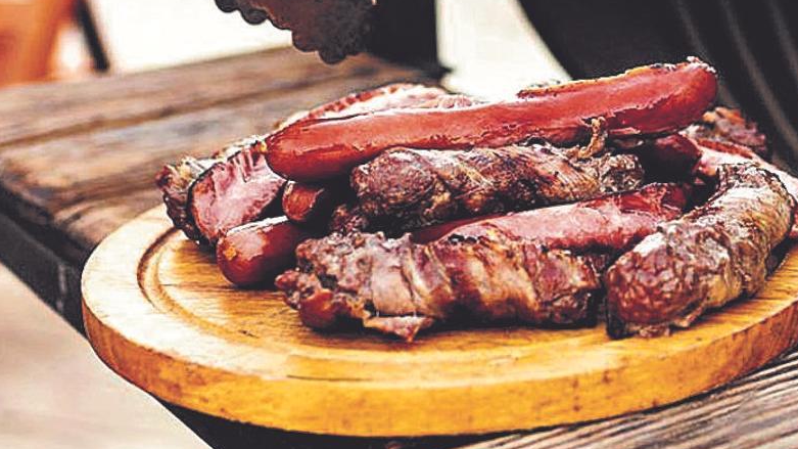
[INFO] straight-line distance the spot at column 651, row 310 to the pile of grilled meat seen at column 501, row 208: 7 cm
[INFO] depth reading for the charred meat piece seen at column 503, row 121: 83 cm
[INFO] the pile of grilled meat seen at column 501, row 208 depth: 81 cm
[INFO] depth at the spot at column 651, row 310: 77 cm
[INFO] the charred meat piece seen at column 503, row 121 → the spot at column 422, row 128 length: 3 cm
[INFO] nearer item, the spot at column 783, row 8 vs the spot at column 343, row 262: The spot at column 343, row 262
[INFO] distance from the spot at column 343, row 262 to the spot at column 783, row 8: 38 cm
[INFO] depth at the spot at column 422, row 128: 82 cm
